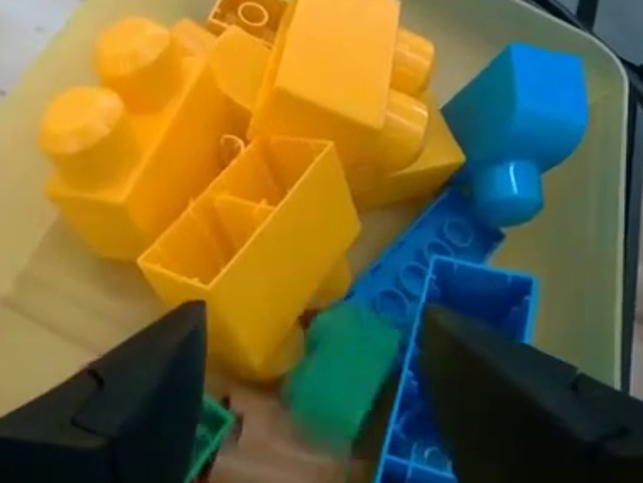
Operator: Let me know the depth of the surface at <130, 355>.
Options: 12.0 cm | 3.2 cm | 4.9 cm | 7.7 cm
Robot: 7.7 cm
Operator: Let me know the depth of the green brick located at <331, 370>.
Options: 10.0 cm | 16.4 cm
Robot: 16.4 cm
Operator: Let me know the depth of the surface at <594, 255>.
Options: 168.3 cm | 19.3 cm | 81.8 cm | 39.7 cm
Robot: 19.3 cm
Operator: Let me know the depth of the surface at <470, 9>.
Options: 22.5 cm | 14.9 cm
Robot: 22.5 cm
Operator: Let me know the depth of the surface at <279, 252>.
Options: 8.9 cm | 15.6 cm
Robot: 15.6 cm
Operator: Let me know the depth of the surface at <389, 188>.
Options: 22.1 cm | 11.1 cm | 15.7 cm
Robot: 22.1 cm
